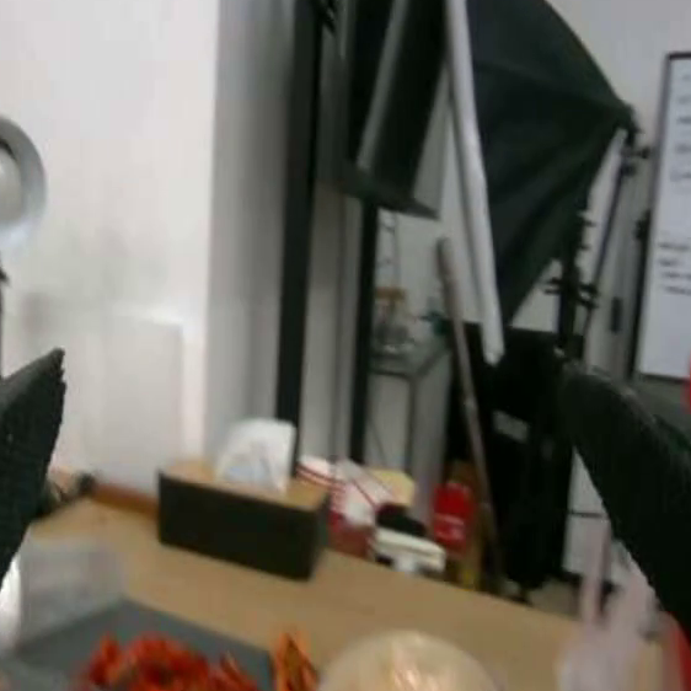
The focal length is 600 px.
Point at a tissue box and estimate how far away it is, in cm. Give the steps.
Position in the image: (271, 531)
Edges: (158, 503), (325, 534)
Size in pixels = √((325 − 158)² + (534 − 503)²) = 170 px
Real size ≈ 23.8 cm
Depth = focal length × real size ÷ size in pixels = 600 × 23.8 ÷ 170 = 84.0 cm
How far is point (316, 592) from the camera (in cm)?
78.5
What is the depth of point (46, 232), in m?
1.05
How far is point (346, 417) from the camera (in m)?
1.50
